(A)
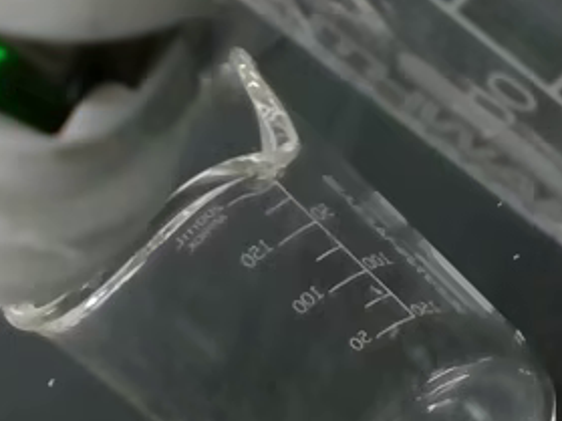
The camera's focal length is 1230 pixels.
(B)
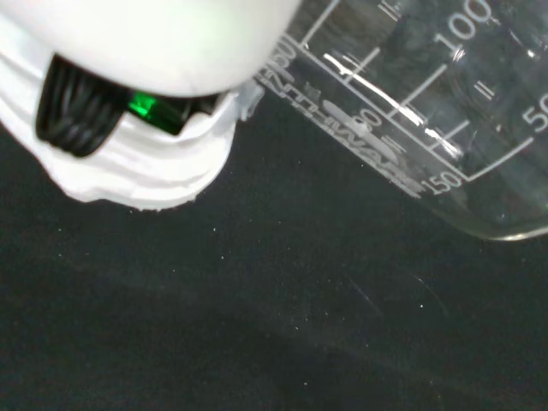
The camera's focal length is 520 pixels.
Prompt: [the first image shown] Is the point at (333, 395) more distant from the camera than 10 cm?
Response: yes

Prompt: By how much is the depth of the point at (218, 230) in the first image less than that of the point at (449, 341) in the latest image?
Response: 6.5 cm

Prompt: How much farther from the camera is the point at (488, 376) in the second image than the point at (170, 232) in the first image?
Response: 7.3 cm

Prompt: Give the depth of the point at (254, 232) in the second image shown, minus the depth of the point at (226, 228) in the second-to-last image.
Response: 3.2 cm

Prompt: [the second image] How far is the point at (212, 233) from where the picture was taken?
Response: 23.6 cm

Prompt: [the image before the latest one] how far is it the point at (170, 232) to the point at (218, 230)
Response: 0.9 cm

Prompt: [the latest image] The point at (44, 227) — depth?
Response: 20.8 cm

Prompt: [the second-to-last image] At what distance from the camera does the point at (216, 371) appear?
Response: 22.3 cm

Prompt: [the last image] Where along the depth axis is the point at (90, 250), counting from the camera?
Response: 21.3 cm

